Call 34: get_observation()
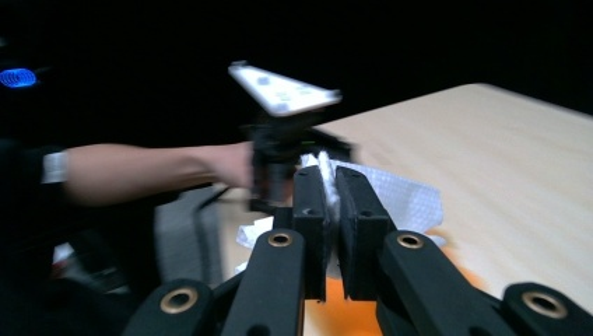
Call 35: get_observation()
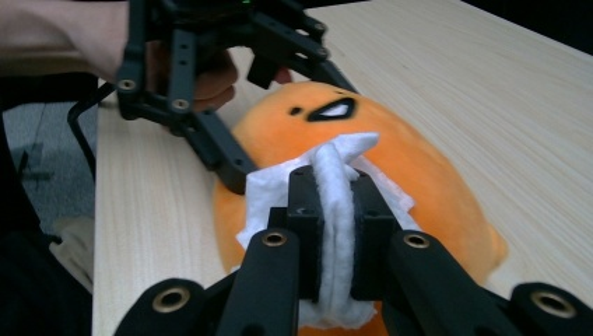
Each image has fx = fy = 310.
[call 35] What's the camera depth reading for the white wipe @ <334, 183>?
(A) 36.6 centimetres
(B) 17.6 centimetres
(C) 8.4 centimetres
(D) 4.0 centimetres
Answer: C
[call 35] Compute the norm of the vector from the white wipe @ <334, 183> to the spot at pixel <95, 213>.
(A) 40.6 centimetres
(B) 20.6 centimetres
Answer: B
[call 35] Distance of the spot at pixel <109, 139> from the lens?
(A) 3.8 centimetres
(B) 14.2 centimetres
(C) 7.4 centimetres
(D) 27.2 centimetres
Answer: D
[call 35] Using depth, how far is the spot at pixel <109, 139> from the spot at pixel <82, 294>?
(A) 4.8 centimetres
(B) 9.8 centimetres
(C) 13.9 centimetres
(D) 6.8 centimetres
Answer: C
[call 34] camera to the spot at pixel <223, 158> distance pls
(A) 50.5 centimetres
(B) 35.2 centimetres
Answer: B
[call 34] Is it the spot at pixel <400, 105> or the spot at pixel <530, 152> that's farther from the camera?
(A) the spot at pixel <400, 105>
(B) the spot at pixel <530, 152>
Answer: A
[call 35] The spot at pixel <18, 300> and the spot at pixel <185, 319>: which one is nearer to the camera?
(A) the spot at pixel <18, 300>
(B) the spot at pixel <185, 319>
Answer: B
